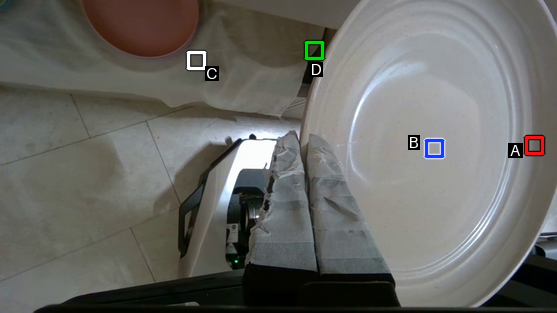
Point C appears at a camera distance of five hundred sixty-six millimetres.
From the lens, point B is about one hundred seventy-six millimetres away.
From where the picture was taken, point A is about one hundred eighty-five millimetres away.
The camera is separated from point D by six hundred thirty-eight millimetres.
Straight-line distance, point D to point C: two hundred sixty-two millimetres.
